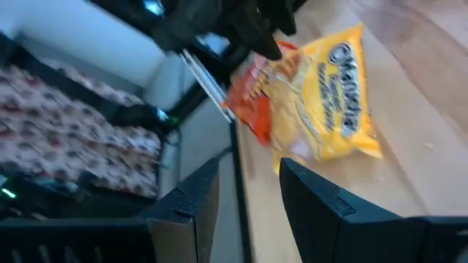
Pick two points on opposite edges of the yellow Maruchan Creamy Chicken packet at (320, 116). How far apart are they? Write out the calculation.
True span ≈ 12.3 cm
Edges: (310, 43), (327, 158)
Apparent span = √((327 - 310)² + (158 - 43)²) = 116 px
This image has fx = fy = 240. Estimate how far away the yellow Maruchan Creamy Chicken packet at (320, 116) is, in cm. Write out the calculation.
Distance from the camera = focal length × true span / apparent span = 240 × 12.3 / 116 = 25.4 cm
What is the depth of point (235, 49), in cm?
46.9
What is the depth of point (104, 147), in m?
2.260
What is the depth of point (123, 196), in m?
2.130
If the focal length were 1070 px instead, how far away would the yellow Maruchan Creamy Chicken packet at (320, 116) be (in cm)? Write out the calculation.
Distance from the camera = focal length × true span / apparent span = 1070 × 12.3 / 116 = 113.5 cm
